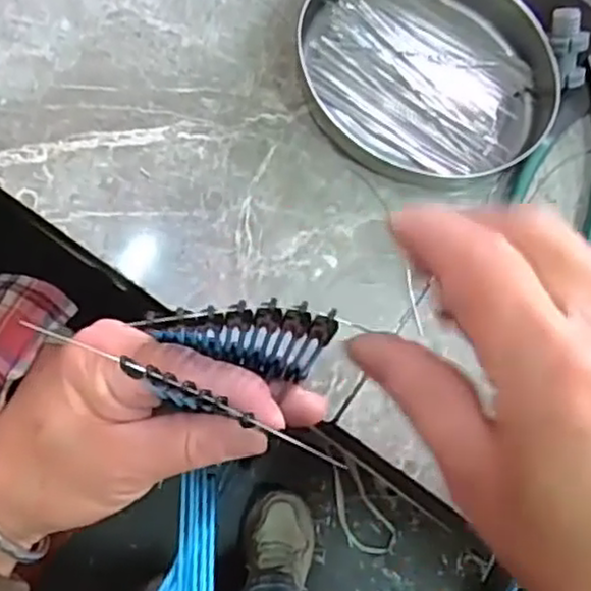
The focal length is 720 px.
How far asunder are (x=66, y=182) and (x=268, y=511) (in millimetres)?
815

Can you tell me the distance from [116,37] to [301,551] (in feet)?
2.852

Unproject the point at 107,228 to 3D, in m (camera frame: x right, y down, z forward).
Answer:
(-0.095, -0.034, 0.366)

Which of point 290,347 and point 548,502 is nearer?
point 548,502

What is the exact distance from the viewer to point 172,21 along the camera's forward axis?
0.388 m

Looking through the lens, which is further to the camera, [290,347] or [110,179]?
[110,179]

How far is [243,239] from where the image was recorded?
0.373 m

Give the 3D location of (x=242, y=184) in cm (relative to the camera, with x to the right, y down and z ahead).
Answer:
(-2.8, -5.7, 37.7)

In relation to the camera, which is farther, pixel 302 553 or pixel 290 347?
pixel 302 553

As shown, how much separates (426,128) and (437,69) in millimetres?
32

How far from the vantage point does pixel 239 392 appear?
0.248 metres

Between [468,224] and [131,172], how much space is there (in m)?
0.232

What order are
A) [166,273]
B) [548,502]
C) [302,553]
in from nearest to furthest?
[548,502]
[166,273]
[302,553]

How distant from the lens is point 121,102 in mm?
376

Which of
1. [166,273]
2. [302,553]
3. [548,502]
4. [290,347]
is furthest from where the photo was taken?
[302,553]

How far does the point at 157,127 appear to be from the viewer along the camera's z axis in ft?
1.239

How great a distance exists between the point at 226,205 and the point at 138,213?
45mm

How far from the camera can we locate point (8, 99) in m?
0.371

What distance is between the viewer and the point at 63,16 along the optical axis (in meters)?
0.381

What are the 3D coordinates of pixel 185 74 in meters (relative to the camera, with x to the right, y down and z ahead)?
(-0.058, -0.116, 0.384)

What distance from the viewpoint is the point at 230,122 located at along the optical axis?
382 mm

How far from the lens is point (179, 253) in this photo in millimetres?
368

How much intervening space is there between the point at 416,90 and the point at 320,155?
63 millimetres
